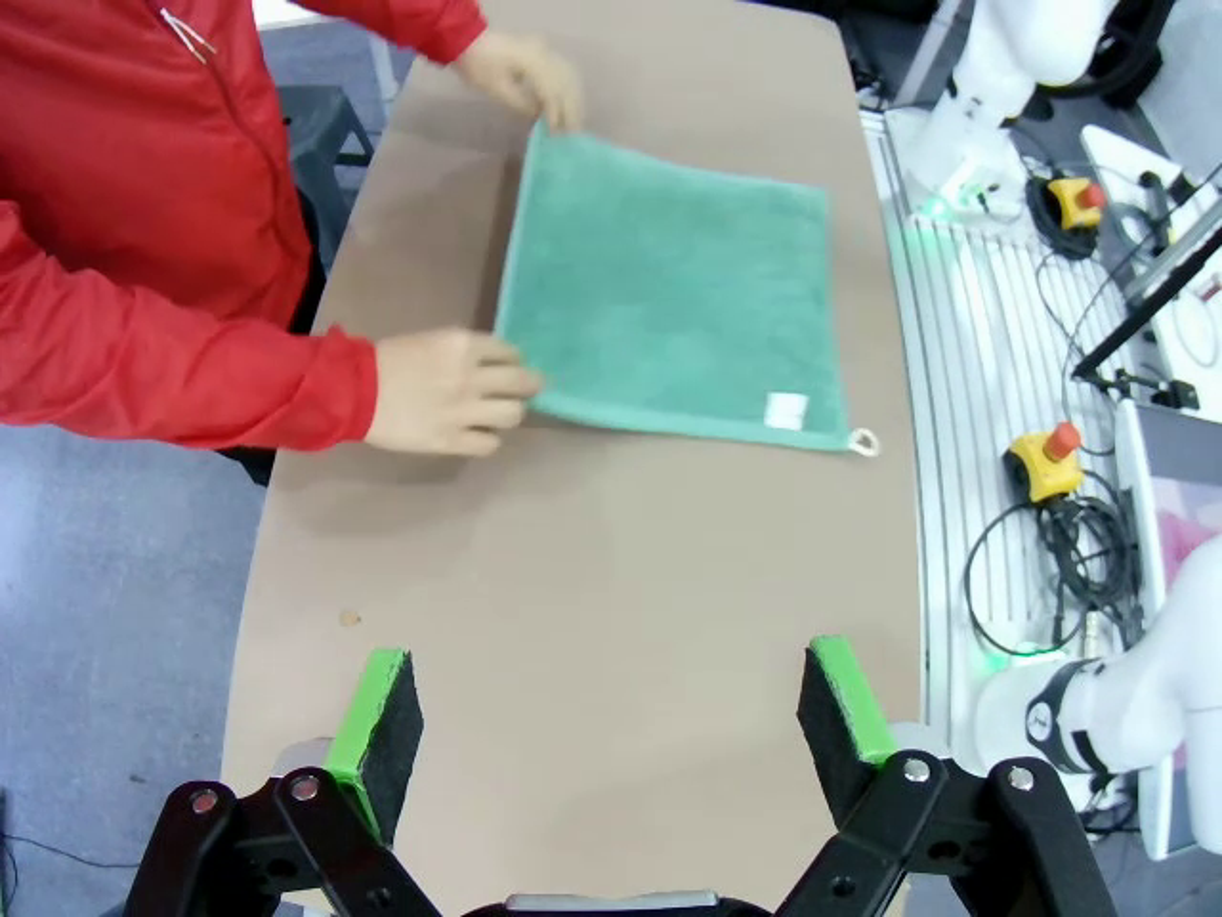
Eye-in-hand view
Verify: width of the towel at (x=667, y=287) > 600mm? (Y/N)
N.
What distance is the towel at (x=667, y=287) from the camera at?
67.4cm.
